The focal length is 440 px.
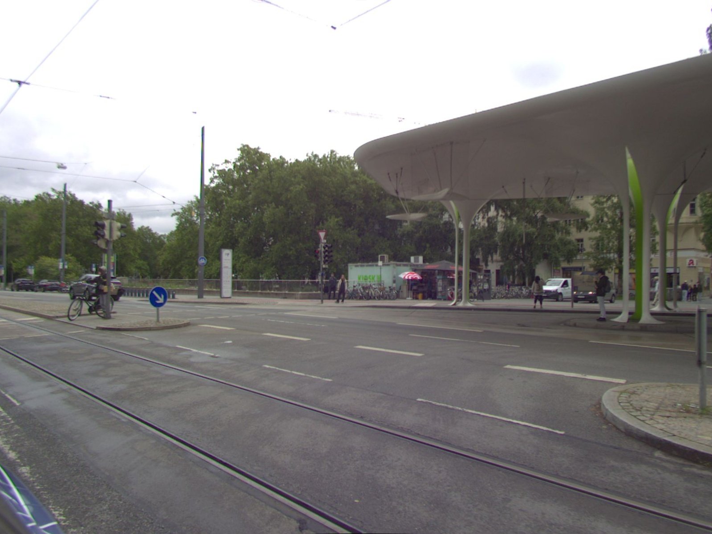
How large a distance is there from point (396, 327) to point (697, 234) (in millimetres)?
50169

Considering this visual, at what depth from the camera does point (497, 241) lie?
176ft

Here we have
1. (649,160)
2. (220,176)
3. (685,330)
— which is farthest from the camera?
(220,176)

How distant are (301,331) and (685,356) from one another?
8.46 m

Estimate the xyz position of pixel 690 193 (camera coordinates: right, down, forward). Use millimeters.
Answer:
(16371, -3496, 21401)

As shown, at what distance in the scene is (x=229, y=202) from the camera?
7025cm

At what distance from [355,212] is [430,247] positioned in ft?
71.4

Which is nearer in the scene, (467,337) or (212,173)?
(467,337)

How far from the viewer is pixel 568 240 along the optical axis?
157 ft

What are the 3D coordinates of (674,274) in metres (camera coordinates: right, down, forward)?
(16.11, 0.39, 22.14)

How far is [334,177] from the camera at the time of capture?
6417cm

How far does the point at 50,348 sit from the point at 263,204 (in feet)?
205

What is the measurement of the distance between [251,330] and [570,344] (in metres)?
7.85

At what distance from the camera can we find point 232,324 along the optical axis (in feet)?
44.2

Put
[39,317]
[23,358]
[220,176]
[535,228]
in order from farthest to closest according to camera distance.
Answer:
[220,176], [535,228], [39,317], [23,358]

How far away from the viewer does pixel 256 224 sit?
222 feet

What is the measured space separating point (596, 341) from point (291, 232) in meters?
59.7

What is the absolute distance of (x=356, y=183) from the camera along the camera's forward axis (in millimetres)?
65489

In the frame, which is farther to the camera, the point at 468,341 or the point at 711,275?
the point at 711,275

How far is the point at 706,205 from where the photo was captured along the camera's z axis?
37770mm

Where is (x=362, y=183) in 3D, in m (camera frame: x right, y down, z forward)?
(0.87, -12.14, 65.97)

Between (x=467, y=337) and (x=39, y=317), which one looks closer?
(x=467, y=337)

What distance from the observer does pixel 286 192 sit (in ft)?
212
